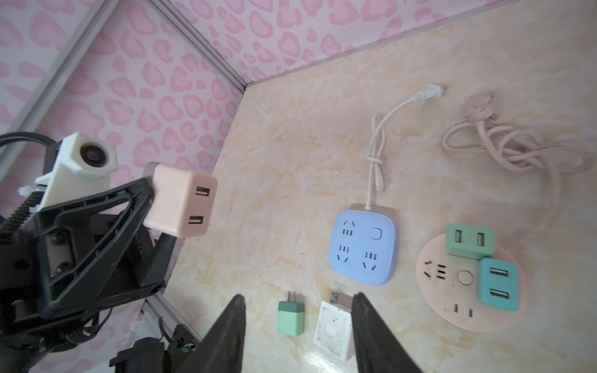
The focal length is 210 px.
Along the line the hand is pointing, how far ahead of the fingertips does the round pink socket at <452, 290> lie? 10.3 centimetres
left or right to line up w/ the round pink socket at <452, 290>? right
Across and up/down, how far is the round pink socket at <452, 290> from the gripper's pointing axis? right 18.4 centimetres and down 12.2 centimetres
